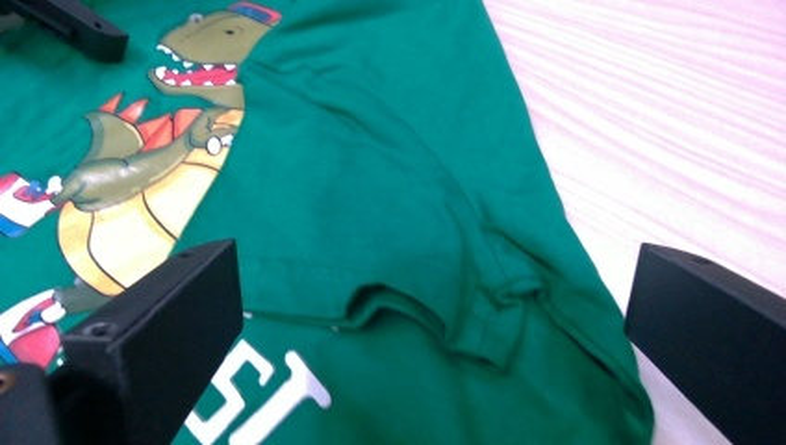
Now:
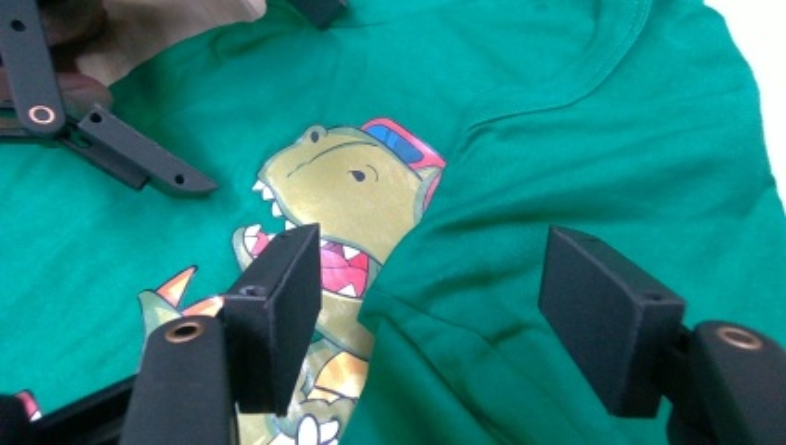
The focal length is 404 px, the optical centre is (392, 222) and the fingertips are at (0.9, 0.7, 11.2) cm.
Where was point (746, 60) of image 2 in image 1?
out of view
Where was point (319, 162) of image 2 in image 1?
[202, 31]
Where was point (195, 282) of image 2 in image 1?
[124, 98]
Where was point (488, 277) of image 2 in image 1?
[314, 50]
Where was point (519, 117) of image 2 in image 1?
out of view
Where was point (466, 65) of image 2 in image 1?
out of view
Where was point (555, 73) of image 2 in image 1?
out of view
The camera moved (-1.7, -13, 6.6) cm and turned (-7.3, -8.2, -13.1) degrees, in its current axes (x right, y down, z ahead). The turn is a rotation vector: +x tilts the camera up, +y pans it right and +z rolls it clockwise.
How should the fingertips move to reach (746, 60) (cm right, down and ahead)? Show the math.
Match in image 1: out of view, so can't triangulate
Estimated depth ~ 16.0 cm
Right of the camera = (x - centre x) * depth / focal length = (746 - 392) * 16.0 / 404 = 14.0 cm
Down from the camera = (y - centre y) * depth / focal length = (60 - 222) * 16.0 / 404 = -6.4 cm
From the fingertips = (right, down, depth) - fingertips = (14.0, -6.4, 16.0) - (0.9, 0.7, 11.2) = (13.1, -7.1, 4.8) cm
Between the fingers? no
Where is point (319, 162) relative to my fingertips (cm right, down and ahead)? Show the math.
Match in image 1: (202, 31)
Lens distortion: small
With the camera's turn undone = (202, 31) rotated by (7.3, 8.2, 13.1) degrees = (311, -58)
Disparity in y = -58 - 162 = -220 px
Pixels from centre = -58 - 222 = -280 px
Depth = (focal length * move down - pixels from centre * move ahead) / disparity = (404 * (-13) - (-280) * 6.6) / (-220) = (-5252 - (-1848)) / (-220) = -3404 / (-220) = 15.5 cm
Right of the camera = (x - centre x) * depth / focal length = (319 - 392) * 15.5 / 404 = -2.8 cm
Down from the camera = (y - centre y) * depth / focal length = (162 - 222) * 15.5 / 404 = -2.3 cm
From the fingertips = (right, down, depth) - fingertips = (-2.8, -2.3, 15.5) - (0.9, 0.7, 11.2) = (-3.7, -3.0, 4.3) cm
Between the fingers? no
